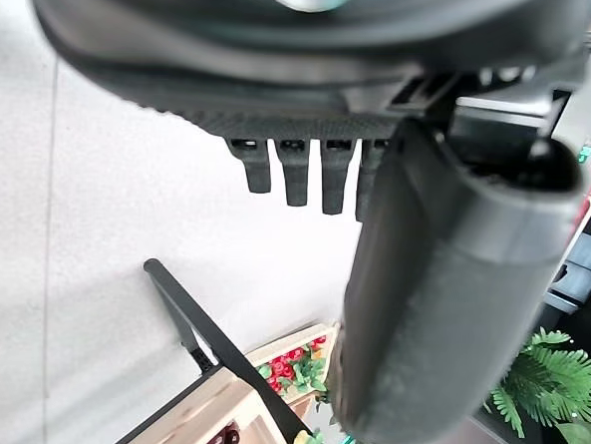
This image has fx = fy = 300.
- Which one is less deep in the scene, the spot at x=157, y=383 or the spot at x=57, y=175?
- the spot at x=57, y=175
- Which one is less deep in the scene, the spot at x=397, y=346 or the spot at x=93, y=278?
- the spot at x=397, y=346
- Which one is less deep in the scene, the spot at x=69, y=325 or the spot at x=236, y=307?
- the spot at x=69, y=325
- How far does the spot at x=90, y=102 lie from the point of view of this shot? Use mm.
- approx. 468 mm
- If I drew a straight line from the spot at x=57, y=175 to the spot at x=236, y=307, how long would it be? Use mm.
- approx. 542 mm
